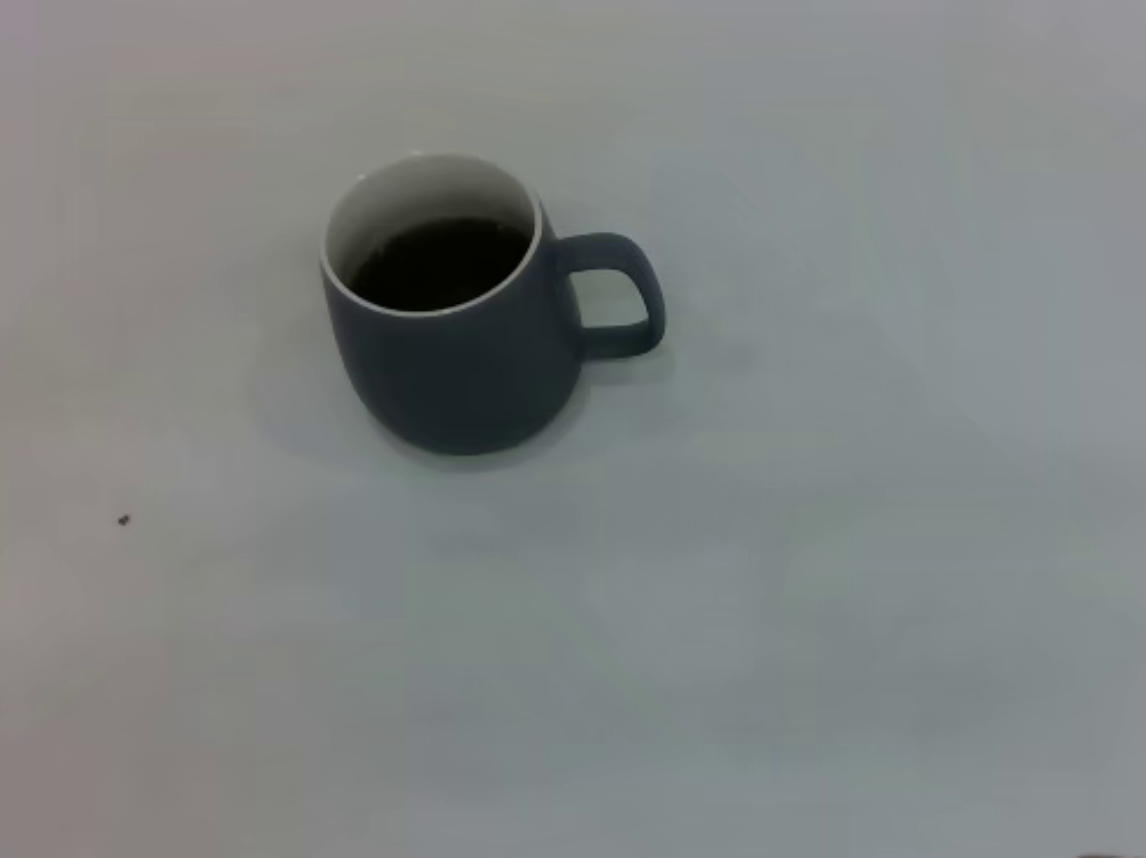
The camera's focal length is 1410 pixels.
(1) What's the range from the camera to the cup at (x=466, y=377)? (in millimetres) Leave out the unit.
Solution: 532
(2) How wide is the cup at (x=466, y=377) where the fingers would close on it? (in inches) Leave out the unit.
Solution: 4.0
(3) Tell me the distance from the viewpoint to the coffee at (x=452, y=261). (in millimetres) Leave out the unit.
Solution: 571
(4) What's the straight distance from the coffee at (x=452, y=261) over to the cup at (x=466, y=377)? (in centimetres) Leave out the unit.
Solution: 6.6
